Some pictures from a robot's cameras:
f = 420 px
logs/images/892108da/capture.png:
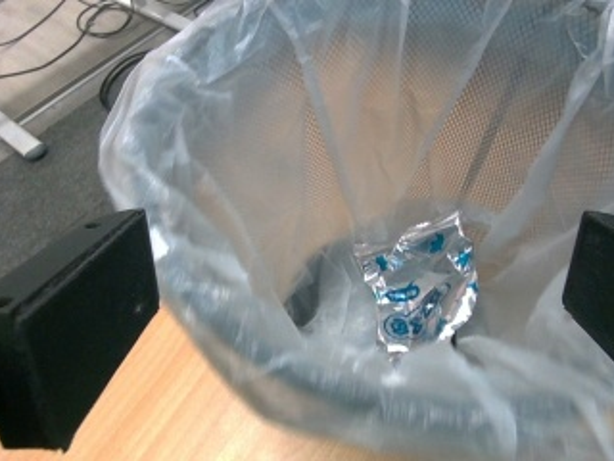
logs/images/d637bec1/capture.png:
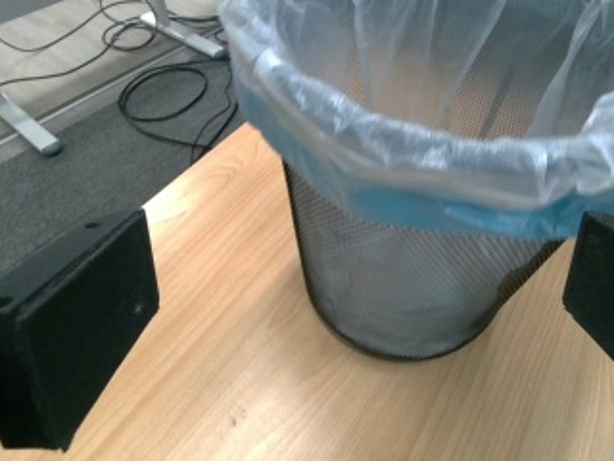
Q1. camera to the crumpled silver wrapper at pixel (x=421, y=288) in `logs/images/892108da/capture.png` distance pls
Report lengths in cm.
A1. That's 35.9 cm.

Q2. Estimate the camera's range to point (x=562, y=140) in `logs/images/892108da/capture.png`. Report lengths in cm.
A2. 22.5 cm.

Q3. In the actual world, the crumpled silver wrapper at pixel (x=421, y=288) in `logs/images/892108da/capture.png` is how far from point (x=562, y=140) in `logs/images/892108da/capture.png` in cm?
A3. Around 17.4 cm.

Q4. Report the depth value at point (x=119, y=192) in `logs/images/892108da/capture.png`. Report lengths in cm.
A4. 14.4 cm or so.

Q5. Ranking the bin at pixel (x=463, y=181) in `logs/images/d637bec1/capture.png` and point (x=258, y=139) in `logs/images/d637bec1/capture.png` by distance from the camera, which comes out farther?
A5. Point (x=258, y=139) in `logs/images/d637bec1/capture.png`, it's more distant.

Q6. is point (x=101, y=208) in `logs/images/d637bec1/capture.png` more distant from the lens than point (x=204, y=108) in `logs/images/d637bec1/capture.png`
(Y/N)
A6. N

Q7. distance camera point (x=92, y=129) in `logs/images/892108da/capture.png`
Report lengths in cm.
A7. It's about 146.9 cm away.

